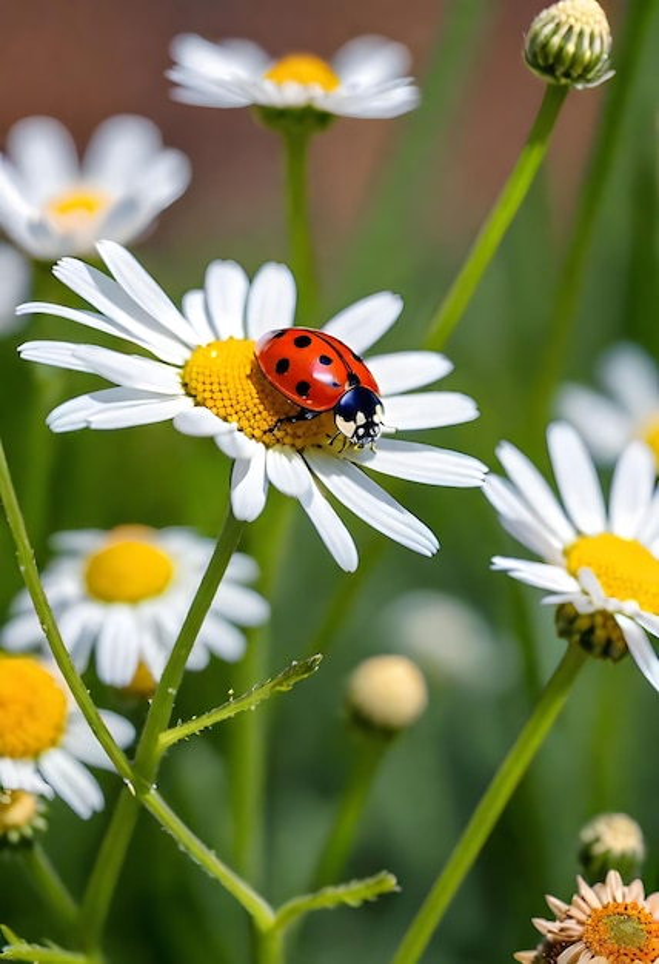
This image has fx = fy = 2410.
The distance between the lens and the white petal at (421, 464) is 14 cm.
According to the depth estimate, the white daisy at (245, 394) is 14 cm from the camera.
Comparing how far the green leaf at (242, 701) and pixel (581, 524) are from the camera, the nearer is the green leaf at (242, 701).
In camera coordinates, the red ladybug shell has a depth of 14 cm.
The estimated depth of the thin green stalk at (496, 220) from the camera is 15 cm.
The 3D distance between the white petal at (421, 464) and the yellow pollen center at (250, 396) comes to 1 cm.
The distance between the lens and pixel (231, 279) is 15 cm.
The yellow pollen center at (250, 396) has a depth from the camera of 14 cm.
